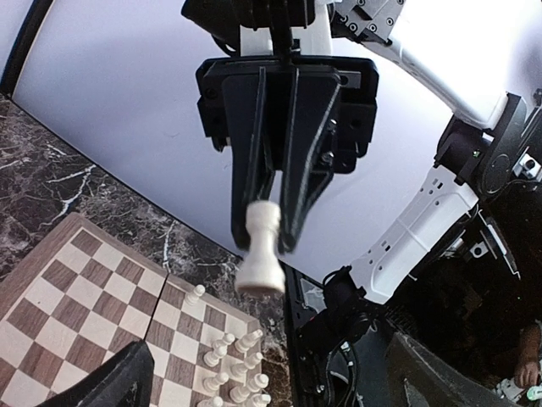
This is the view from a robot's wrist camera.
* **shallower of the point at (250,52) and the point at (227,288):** point at (250,52)
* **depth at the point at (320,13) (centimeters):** 12.7
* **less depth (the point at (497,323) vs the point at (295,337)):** point at (295,337)
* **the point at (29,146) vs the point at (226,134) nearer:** point at (226,134)
